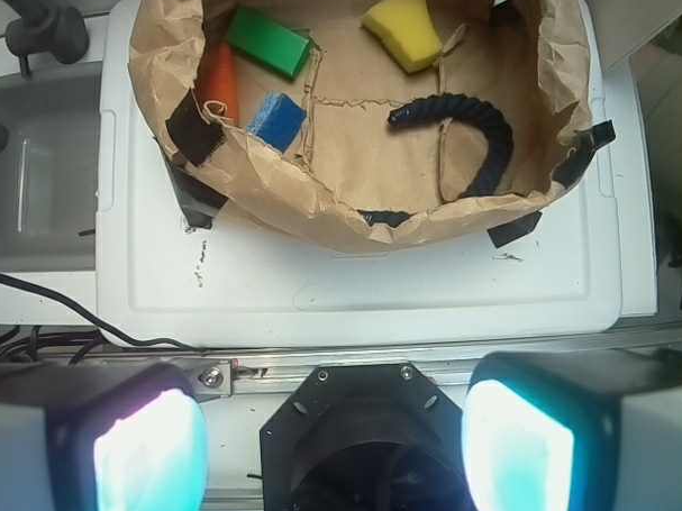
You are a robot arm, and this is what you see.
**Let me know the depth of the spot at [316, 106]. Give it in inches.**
11.4 inches, roughly.

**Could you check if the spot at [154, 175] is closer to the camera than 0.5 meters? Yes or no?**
Yes

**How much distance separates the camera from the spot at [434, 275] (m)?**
Looks like 0.287 meters.

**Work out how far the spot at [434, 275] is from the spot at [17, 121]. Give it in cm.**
It's about 38.4 centimeters.

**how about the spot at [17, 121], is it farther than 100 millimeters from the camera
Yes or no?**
Yes

